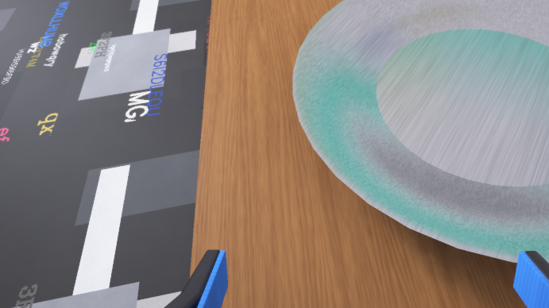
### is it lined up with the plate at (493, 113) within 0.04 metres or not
no

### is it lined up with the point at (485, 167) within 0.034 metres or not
no

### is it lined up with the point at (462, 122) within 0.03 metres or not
no

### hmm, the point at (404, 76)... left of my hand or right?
right

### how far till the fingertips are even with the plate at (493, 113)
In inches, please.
4.7

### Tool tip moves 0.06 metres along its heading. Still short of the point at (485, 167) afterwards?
yes

